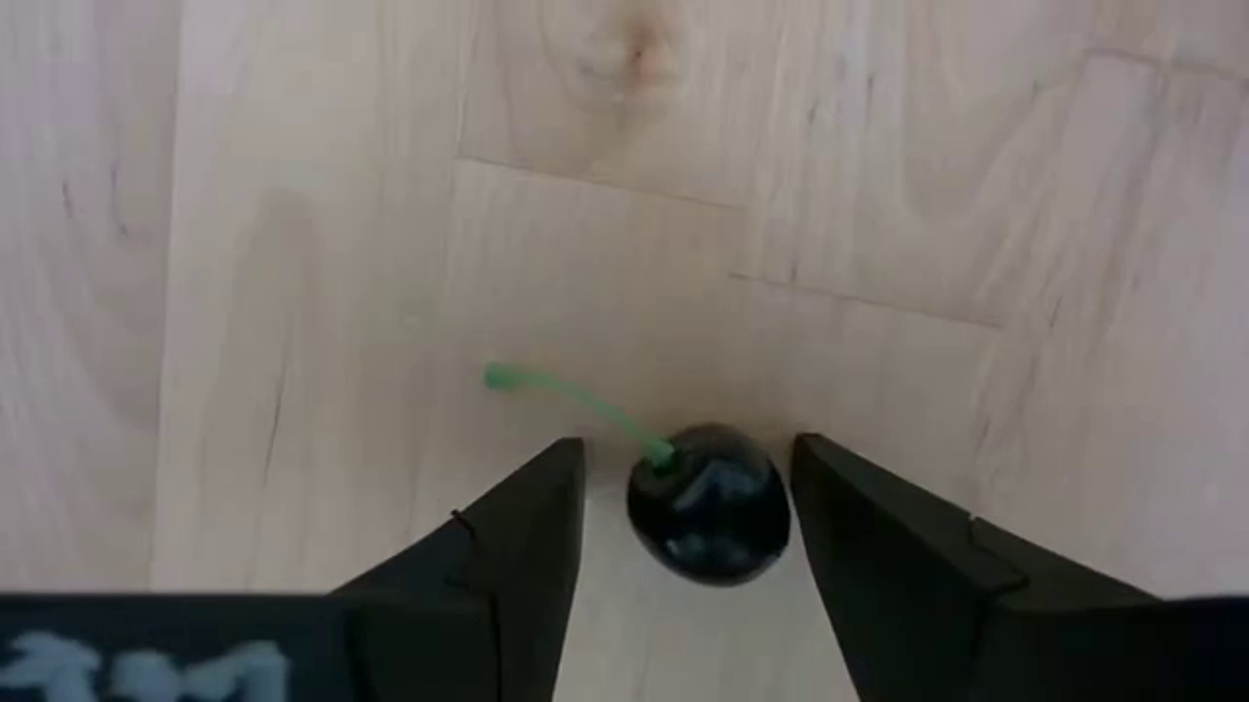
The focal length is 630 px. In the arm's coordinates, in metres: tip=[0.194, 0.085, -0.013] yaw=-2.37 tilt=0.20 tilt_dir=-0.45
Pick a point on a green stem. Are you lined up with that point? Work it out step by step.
Green stem: pixel (615, 416)
Where the gripper would land: (689, 461)
Error right in the picture ~ -0.013 m
Error up in the picture ~ 0.008 m
Picture right, in the arm's axes = (cos(yaw), sin(yaw)) = (cos(-2.37), sin(-2.37)) = (-0.717, -0.697)
Picture up, in the arm's axes = (-sin(yaw), cos(yaw)) = (0.697, -0.717)
Move = error right * picture right + error up * picture up = -0.013 * (-0.717, -0.697) + 0.008 * (0.697, -0.717) = (0.015, 0.003) m
Target = tip + move = (0.194, 0.085) + (0.015, 0.003) = (0.209, 0.088) m
Distance to move = sqrt(0.015**2 + 0.003**2) = 0.015 m
Lined up (within 0.02 m)? 0.015 < 0.02, so yes
